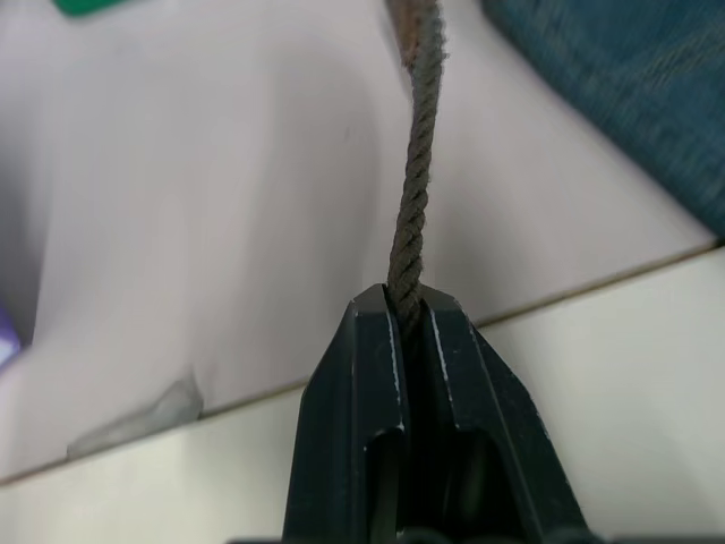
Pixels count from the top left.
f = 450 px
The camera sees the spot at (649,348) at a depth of 10.4 cm.
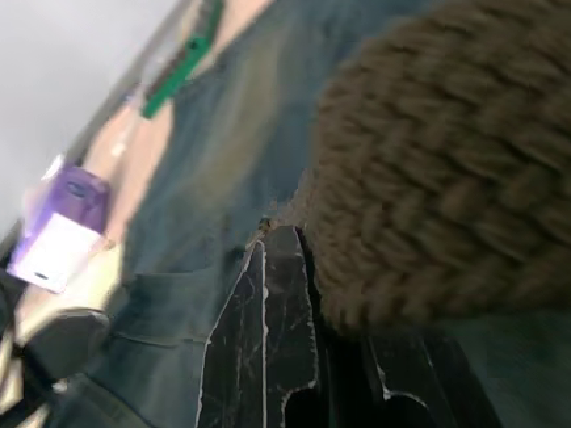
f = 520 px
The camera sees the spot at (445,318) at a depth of 5.7 cm.
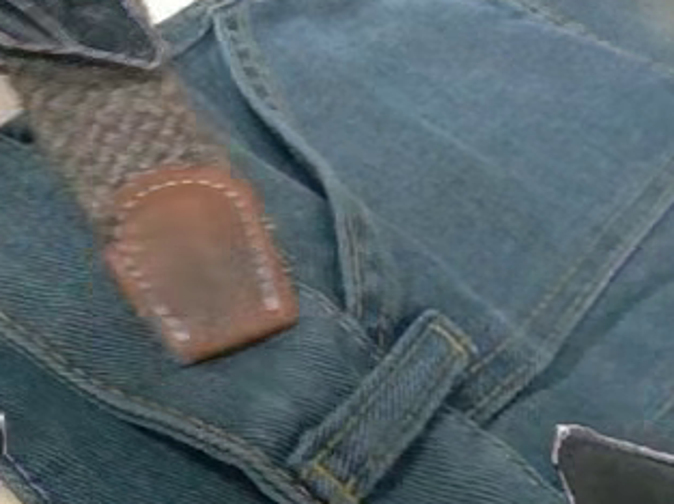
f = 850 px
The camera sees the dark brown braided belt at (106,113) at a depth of 16.8 cm.
